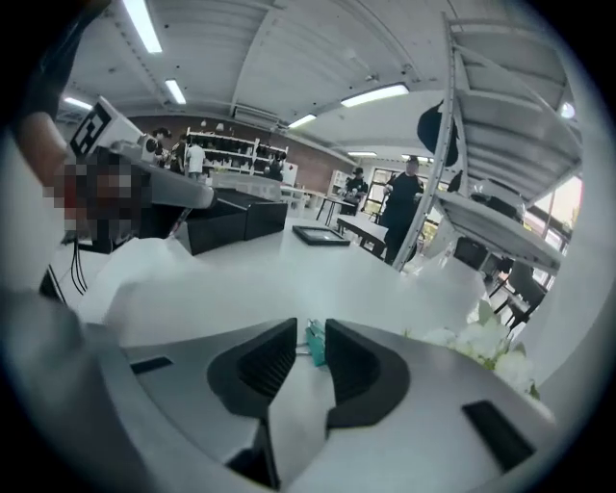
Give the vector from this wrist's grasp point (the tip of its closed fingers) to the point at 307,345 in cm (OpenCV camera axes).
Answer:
(0.4, 5.0, 2.8)

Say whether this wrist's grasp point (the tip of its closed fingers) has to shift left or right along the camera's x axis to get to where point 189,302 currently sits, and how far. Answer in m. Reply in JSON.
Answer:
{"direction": "left", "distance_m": 0.136}

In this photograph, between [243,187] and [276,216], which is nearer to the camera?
[276,216]

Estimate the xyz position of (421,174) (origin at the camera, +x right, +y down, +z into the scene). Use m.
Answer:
(3.882, -2.528, 4.040)

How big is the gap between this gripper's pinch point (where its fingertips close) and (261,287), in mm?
109

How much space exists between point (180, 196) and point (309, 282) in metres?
0.206

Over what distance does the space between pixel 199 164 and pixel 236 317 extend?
14.135ft

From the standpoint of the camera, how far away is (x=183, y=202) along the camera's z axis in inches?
4.34

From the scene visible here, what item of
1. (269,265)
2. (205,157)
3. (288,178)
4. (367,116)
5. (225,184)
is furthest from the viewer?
(288,178)

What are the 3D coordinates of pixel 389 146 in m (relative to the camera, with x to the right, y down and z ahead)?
(2.302, -2.920, 3.424)

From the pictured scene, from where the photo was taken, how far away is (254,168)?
4016mm

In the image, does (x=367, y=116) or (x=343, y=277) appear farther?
(x=367, y=116)

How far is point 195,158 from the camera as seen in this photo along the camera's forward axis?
2.640 metres

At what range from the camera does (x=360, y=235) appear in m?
1.370

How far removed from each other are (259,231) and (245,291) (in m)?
0.187

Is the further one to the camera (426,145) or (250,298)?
(426,145)

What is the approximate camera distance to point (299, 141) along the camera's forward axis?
4.354 m

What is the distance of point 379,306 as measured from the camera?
8.45 inches

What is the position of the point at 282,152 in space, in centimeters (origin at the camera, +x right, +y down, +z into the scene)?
(-91.2, -306.7, 418.4)

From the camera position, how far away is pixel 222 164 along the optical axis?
11.403 ft

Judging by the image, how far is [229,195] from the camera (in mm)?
388

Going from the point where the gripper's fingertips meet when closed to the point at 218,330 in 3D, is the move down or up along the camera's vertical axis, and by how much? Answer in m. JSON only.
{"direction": "down", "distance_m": 0.032}

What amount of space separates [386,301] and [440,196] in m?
0.388

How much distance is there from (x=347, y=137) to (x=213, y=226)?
18.315ft

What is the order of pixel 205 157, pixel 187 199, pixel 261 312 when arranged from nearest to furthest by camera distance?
1. pixel 187 199
2. pixel 261 312
3. pixel 205 157

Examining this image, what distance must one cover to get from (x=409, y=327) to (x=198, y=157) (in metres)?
4.479

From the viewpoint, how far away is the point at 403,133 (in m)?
2.724
